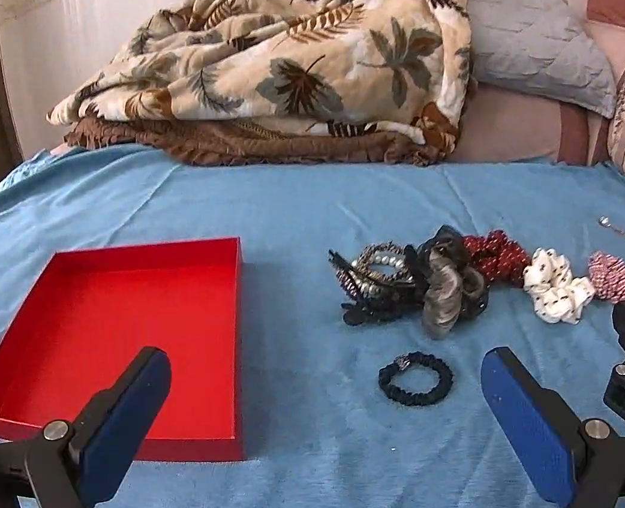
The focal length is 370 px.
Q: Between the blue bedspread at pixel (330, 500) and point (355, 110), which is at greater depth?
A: point (355, 110)
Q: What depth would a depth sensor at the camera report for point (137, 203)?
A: 53.2 cm
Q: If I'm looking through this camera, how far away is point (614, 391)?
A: 11.1 cm
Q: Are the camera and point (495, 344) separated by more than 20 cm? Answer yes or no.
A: yes
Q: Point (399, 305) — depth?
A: 33.3 cm
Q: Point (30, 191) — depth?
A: 57.1 cm
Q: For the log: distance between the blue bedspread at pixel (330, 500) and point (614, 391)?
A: 17.4 cm
